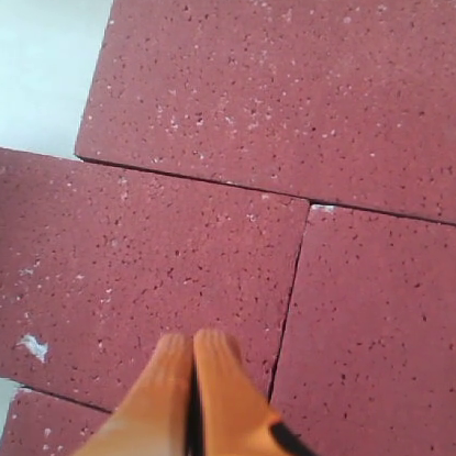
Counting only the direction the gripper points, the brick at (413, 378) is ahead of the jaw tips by 9 cm.
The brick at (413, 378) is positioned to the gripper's right.
